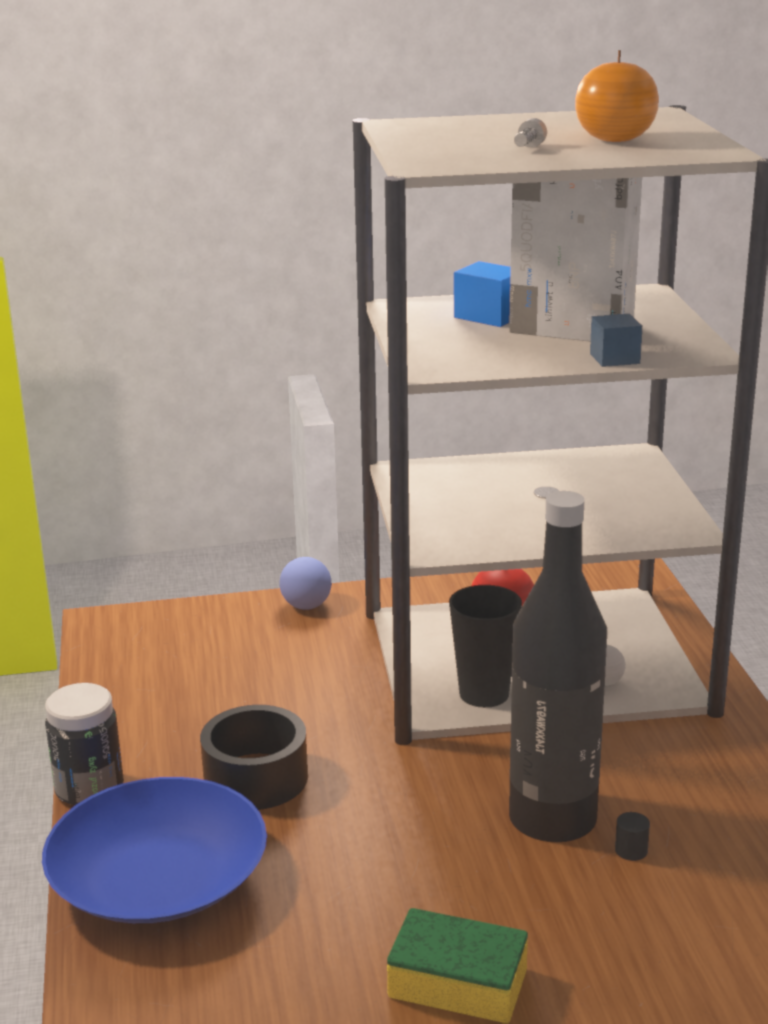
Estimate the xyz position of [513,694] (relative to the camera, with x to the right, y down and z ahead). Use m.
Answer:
(0.106, 0.150, 1.208)

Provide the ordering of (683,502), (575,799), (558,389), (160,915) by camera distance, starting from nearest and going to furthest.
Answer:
(160,915)
(575,799)
(683,502)
(558,389)

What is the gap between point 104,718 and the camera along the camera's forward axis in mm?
1265

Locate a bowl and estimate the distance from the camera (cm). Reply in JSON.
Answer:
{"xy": [154, 849], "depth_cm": 123.2}

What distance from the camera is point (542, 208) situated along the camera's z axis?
127.8 centimetres

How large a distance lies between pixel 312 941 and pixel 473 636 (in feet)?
1.133

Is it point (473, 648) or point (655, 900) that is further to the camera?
point (473, 648)

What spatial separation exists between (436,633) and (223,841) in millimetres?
387

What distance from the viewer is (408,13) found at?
3.346 metres

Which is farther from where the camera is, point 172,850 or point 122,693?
point 122,693

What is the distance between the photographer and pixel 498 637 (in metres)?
1.366

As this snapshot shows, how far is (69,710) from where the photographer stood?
4.128 feet

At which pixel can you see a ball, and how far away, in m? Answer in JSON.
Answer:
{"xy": [305, 583], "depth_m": 1.569}

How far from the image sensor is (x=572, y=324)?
1312 millimetres

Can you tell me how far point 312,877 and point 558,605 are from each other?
30.2 centimetres

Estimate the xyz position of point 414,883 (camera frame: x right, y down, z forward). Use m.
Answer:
(0.025, 0.301, 1.193)

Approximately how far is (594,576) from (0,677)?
194.3cm

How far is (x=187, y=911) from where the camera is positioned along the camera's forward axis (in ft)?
3.663

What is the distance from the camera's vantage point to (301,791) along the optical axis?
1.307 m
